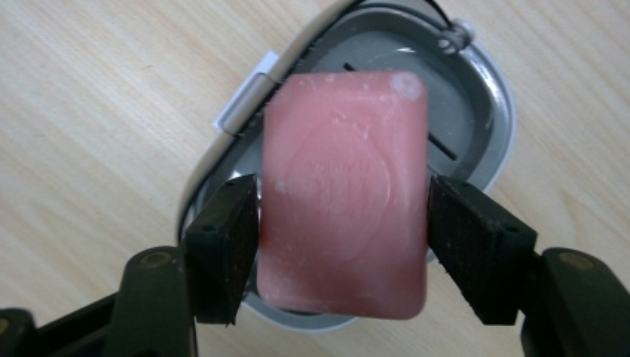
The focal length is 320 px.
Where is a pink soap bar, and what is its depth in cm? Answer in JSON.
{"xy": [342, 253], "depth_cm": 9.0}
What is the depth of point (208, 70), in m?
0.157
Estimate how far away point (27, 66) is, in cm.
15.8
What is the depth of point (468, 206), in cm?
7.9
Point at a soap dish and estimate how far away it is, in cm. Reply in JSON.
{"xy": [393, 34], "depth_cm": 13.9}
